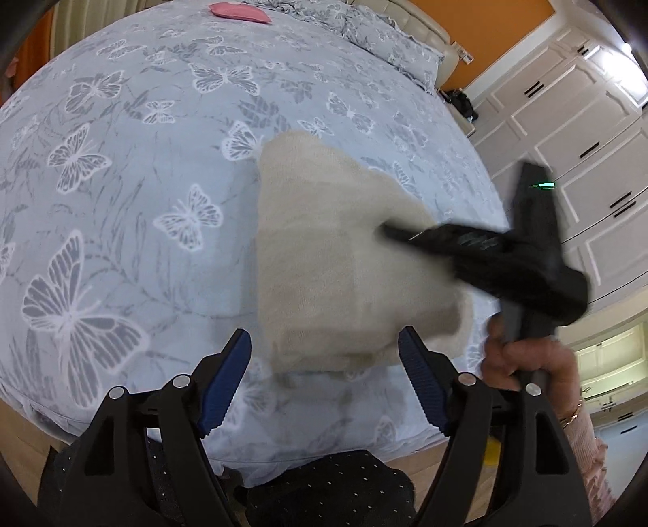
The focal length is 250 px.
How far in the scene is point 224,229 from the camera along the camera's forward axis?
24.1 centimetres

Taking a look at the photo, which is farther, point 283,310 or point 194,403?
point 283,310

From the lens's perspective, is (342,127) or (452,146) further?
(452,146)

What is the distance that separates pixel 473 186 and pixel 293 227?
0.82m

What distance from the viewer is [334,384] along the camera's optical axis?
0.23 m

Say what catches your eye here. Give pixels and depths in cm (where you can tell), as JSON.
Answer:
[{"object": "butterfly-print bedspread", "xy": [121, 202], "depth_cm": 19.0}, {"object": "cream knit garment", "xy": [324, 251]}]

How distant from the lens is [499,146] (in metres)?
1.52

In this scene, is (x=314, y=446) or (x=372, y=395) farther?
(x=372, y=395)

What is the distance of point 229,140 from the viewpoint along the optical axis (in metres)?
0.29

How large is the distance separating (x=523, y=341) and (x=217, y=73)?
57.9cm

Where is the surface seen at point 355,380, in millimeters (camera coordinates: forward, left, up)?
(247, -35, -127)

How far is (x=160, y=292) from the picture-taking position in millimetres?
187

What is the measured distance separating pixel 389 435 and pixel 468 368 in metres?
0.21

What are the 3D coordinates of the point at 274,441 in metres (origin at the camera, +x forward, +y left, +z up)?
(0.182, 0.045, -0.164)

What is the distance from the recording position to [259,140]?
31.7cm

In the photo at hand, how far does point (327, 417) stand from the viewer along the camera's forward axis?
21.5 centimetres

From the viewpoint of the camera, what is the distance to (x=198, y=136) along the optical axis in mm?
268

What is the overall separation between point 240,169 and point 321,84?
396mm
